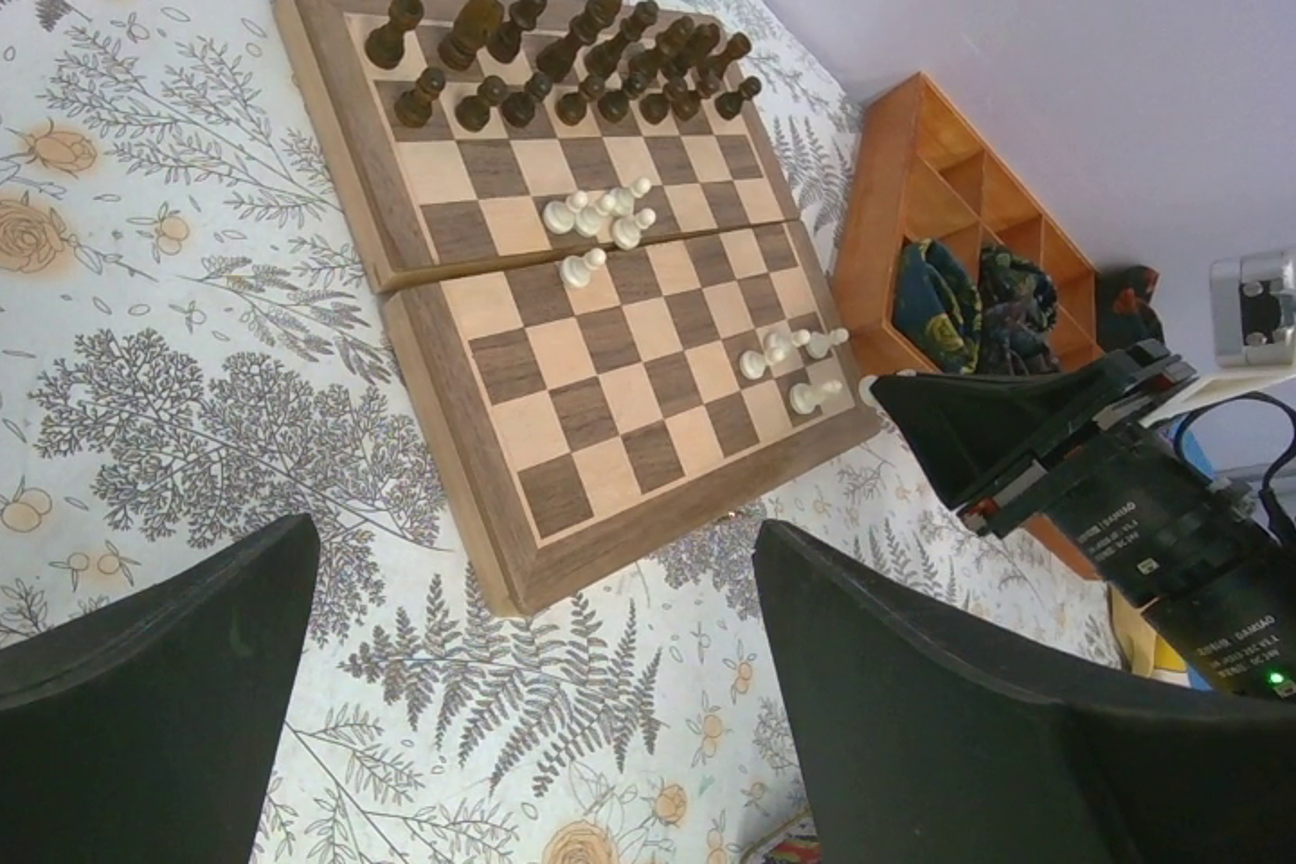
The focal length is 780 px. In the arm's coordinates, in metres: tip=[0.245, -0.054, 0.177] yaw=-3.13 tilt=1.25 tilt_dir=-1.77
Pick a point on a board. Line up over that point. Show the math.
Board: pixel (602, 431)
Spot straight below the gripper: (301, 611)
Gap right in the image ≈ 0.123 m
Gap up in the image ≈ 0.087 m
Image right, in the arm's axes = (cos(yaw), sin(yaw)) = (cos(-3.13), sin(-3.13)) = (-1.000, -0.012)
Image up, in the arm's axes = (-sin(yaw), cos(yaw)) = (0.012, -1.000)
Move = gap right · image right + gap up · image up = 0.123 · (-1.000, -0.012) + 0.087 · (0.012, -1.000) = (-0.122, -0.088) m
Target = tip + move = (0.245, -0.054) + (-0.122, -0.088) = (0.123, -0.142) m
Distance to move = √((-0.122)² + (-0.088)²) = 0.150 m
Lined up already (within 0.02 m)? 0.150 ≥ 0.02, so no
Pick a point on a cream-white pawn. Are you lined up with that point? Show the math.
Cream-white pawn: pixel (560, 215)
Spot straight below the gripper: (301, 611)
Gap right in the image ≈ 0.095 m
Gap up in the image ≈ 0.188 m
Image right, in the arm's axes = (cos(yaw), sin(yaw)) = (cos(-3.13), sin(-3.13)) = (-1.000, -0.012)
Image up, in the arm's axes = (-sin(yaw), cos(yaw)) = (0.012, -1.000)
Move = gap right · image right + gap up · image up = 0.095 · (-1.000, -0.012) + 0.188 · (0.012, -1.000) = (-0.093, -0.189) m
Target = tip + move = (0.245, -0.054) + (-0.093, -0.189) = (0.152, -0.243) m
Distance to move = √((-0.093)² + (-0.189)²) = 0.211 m
Lined up (within 0.02 m)? 0.211 ≥ 0.02, so no
